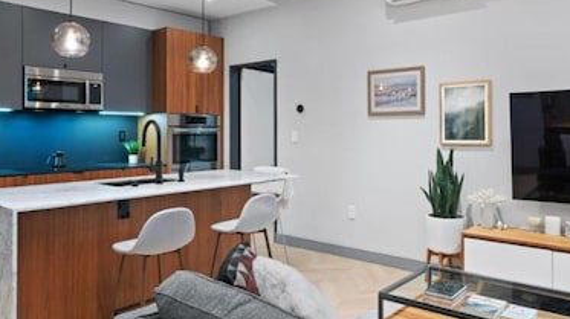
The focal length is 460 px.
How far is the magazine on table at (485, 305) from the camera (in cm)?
218.9
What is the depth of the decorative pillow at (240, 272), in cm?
152.7
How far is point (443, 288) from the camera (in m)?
2.33
